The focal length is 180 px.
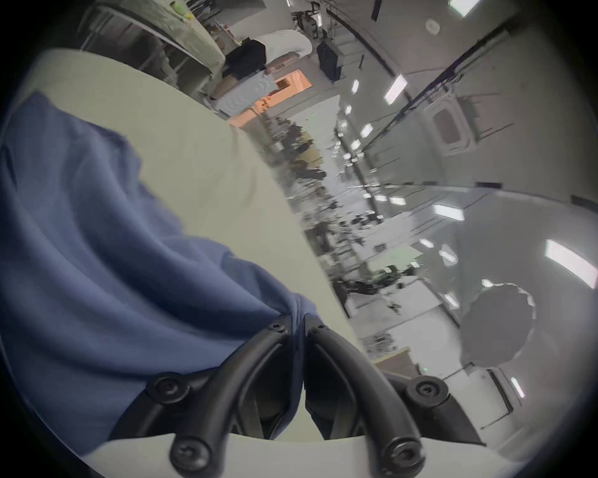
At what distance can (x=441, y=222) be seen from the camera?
5.552 metres

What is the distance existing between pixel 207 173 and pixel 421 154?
8.476 meters

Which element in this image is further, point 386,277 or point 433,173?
point 433,173

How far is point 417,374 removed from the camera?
928 millimetres

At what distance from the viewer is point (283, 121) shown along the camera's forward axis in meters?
5.685

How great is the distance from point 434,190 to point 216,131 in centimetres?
808.9

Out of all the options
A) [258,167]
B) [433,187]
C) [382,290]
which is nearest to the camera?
[258,167]

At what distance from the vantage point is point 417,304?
2.719 meters

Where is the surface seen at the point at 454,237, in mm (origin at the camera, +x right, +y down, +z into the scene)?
(6900, -65, 6006)

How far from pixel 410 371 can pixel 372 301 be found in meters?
2.760

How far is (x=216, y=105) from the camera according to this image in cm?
175.5

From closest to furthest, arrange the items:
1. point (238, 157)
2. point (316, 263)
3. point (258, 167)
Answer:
point (238, 157), point (258, 167), point (316, 263)

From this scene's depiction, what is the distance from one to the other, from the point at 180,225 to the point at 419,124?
8025 millimetres

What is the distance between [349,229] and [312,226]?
0.923m

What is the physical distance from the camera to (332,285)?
2804 mm

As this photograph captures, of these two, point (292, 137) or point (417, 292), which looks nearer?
point (417, 292)

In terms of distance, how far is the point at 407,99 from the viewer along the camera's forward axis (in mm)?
2998

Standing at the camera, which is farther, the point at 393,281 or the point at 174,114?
the point at 393,281

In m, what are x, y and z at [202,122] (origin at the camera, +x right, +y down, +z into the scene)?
(-0.290, -0.351, 0.415)

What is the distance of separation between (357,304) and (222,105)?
450.5 cm

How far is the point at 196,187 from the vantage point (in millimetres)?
294

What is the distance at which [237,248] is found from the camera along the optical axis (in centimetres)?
34.8

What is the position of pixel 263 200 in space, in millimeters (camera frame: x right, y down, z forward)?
(-126, -138, 623)
